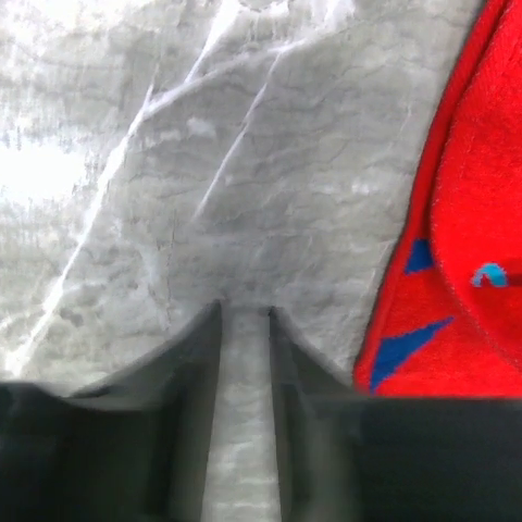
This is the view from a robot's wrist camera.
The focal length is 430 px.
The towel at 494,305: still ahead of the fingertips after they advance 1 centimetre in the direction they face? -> Yes
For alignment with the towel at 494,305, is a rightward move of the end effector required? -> Yes
